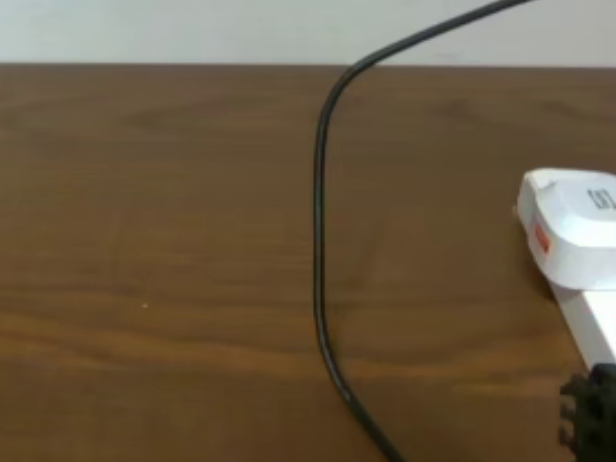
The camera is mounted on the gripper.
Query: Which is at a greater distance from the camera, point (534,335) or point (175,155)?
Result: point (175,155)
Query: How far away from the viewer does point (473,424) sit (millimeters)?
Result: ~304 mm
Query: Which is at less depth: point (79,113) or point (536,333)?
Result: point (536,333)
